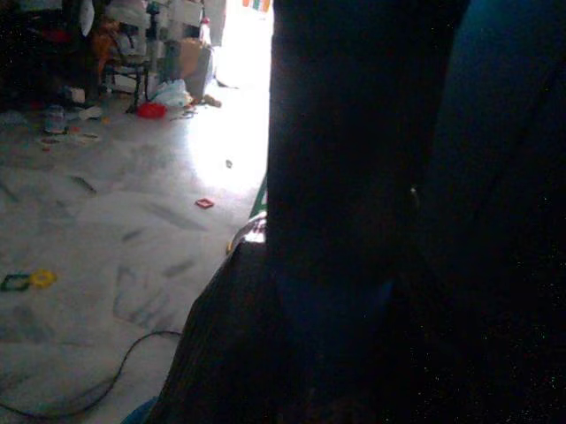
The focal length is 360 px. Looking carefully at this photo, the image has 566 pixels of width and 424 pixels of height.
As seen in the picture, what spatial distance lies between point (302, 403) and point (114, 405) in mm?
985

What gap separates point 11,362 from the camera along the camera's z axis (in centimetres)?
87.7

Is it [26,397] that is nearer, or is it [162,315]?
[26,397]

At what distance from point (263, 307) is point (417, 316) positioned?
0.026 meters

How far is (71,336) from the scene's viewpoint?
963 millimetres

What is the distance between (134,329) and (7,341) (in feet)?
0.984

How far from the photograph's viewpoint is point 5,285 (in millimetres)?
1058

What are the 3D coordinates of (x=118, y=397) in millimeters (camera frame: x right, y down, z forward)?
(-404, 461, 862)

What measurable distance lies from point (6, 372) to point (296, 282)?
1.108 metres

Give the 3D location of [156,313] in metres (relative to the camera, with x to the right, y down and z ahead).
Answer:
(-0.396, 0.325, 1.098)

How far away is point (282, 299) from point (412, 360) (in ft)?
0.079

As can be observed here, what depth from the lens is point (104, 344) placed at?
0.968 meters

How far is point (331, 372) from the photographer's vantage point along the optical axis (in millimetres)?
64

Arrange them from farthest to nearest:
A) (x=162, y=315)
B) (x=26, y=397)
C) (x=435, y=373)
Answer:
(x=162, y=315), (x=26, y=397), (x=435, y=373)

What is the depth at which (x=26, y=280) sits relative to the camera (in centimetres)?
109.1

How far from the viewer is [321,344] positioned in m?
0.063

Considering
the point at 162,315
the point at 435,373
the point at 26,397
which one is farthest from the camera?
the point at 162,315

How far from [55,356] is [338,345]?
1.096 m

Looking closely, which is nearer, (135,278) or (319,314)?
(319,314)

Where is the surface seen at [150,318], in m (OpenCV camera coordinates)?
(-0.405, 0.335, 1.077)

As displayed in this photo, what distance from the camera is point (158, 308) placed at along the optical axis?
3.653 ft

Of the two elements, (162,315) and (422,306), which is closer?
(422,306)

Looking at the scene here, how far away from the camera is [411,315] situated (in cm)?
6.2
